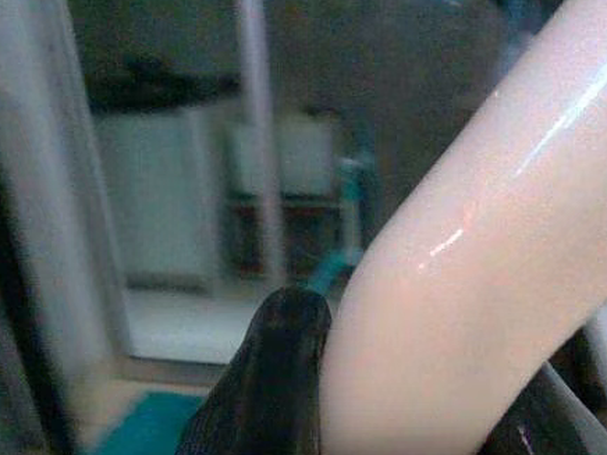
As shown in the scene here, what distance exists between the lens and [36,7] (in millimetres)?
1107

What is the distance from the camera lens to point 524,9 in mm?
881

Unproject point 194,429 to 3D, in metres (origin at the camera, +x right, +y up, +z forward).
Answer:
(-0.012, -0.022, 0.059)

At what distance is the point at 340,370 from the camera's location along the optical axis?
0.062 m

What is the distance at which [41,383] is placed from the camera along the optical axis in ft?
3.460

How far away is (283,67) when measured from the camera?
1067 mm

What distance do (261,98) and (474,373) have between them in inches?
41.11

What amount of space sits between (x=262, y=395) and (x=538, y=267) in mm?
31

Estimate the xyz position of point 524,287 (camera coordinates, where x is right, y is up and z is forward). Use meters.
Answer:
(0.022, -0.006, 0.055)

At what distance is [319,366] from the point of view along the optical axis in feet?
0.215

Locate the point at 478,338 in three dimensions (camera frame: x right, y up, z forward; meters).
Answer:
(0.018, -0.011, 0.056)

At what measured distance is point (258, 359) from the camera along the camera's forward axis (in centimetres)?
6.4

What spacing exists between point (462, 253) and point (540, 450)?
0.071 feet

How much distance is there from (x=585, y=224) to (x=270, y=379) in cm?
3.6

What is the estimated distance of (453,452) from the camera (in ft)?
0.194

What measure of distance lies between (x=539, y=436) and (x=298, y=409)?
0.083 feet

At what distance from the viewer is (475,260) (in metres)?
0.055
